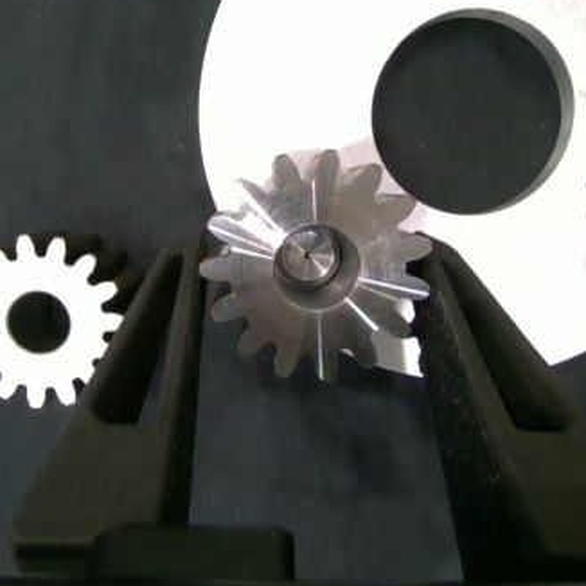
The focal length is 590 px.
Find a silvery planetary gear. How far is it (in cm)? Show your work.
Location: (311, 266)
Endpoints: (311, 356), (320, 153)
Apparent span = sqrt((320 - 311)**2 + (356 - 153)**2) = 203 px
Real span ~ 3.7 cm
Depth = focal length * real span / apparent span = 590 * 3.7 / 203 = 10.8 cm
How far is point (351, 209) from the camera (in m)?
0.104
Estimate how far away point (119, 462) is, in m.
0.071
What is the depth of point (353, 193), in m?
0.104
